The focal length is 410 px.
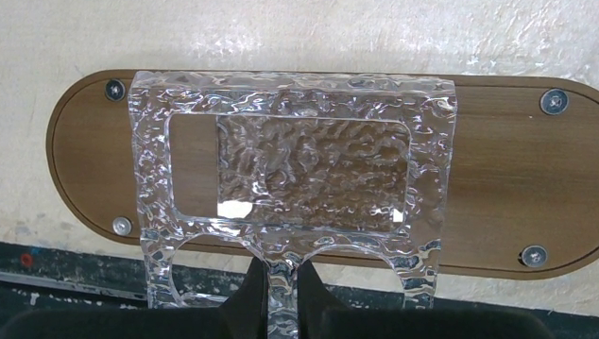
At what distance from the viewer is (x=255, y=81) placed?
4.90 inches

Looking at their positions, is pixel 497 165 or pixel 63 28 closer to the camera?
pixel 497 165

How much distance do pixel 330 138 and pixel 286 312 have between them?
0.06m

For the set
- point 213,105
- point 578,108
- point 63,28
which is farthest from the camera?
point 63,28

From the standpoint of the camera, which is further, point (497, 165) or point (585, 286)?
point (585, 286)

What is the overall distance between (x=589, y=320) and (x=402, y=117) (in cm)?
20.8

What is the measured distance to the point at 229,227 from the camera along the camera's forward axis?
0.434 ft

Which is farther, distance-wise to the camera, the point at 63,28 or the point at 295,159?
the point at 63,28

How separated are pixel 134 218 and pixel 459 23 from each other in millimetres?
207

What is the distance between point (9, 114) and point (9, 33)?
0.170ft

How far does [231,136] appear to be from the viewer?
0.12 metres

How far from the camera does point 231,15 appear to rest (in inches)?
8.89

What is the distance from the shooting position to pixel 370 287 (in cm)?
25.3

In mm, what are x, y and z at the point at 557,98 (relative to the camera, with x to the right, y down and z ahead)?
(117, -32, 185)

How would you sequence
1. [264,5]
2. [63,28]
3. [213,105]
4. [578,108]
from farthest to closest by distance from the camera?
1. [63,28]
2. [264,5]
3. [578,108]
4. [213,105]

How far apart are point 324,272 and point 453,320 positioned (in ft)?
0.74

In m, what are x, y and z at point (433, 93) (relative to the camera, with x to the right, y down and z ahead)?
(0.038, -0.021, 0.116)

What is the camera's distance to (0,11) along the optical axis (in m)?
0.25

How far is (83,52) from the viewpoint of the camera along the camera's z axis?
24.4 cm

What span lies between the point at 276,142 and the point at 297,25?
120mm

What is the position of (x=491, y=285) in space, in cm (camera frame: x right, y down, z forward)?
(11.2, 6.8, 24.1)

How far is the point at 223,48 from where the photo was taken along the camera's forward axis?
0.23 metres

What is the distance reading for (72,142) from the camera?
229mm
